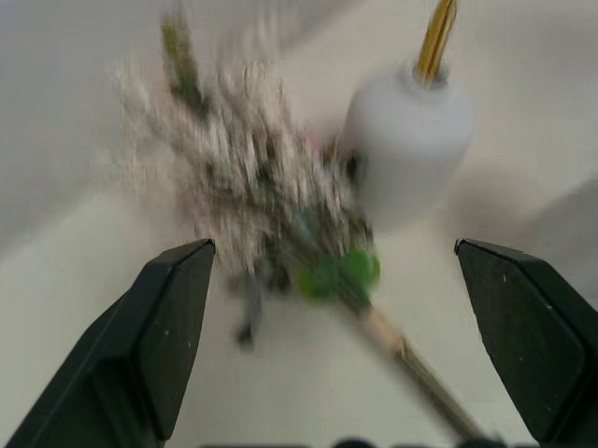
What's the distance from my viewpoint to point (277, 278) in cm?
It's 19.1 centimetres away.
Please tell me the depth of point (334, 282) as seen from the camera. Use cm.
Estimated at 19.0 centimetres.
How far does the camera sit from point (258, 287) in cm?
Approximately 18.8 centimetres.
